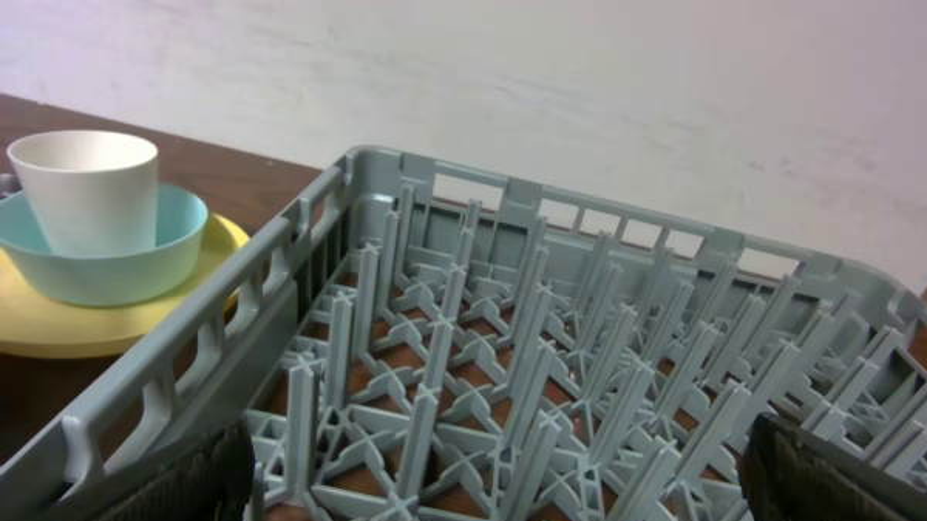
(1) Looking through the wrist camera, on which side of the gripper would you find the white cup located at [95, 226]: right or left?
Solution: left
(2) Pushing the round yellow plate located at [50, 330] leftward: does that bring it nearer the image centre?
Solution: no
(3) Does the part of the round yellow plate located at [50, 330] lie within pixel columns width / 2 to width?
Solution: no
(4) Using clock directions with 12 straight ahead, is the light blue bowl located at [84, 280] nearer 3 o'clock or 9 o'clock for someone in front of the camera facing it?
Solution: 3 o'clock
